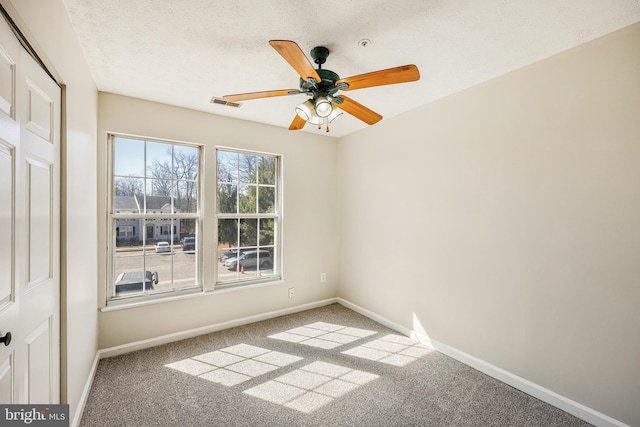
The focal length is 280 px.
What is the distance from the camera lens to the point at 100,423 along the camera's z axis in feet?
6.10

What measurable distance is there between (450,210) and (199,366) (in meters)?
2.80

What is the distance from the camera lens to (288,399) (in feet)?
6.90

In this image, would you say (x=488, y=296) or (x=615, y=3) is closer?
(x=615, y=3)

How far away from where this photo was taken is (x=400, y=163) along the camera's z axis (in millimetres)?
3250

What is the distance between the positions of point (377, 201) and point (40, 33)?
3.14 meters

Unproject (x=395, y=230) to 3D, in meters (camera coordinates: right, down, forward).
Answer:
(0.91, 0.20, 3.33)

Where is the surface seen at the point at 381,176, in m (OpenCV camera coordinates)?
(0.78, -0.47, 3.51)

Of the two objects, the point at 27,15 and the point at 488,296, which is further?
the point at 488,296

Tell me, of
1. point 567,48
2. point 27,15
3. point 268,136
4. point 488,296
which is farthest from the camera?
point 268,136

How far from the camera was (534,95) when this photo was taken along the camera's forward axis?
2.14 m

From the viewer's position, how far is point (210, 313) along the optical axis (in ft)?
10.6

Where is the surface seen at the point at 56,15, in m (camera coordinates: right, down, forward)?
(-1.40, -1.05, 1.46)

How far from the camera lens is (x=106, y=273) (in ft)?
8.85

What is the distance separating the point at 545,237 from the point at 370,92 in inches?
74.9

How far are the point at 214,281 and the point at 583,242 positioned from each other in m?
3.41

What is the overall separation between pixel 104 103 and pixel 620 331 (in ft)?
14.6

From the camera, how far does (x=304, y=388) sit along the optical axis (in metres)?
2.24

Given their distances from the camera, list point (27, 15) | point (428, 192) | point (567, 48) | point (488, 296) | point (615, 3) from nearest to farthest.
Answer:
point (27, 15) → point (615, 3) → point (567, 48) → point (488, 296) → point (428, 192)

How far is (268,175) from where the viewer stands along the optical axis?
3729 mm

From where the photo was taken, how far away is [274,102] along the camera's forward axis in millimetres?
2885

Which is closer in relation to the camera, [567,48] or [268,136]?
[567,48]

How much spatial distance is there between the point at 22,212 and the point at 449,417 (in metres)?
2.74
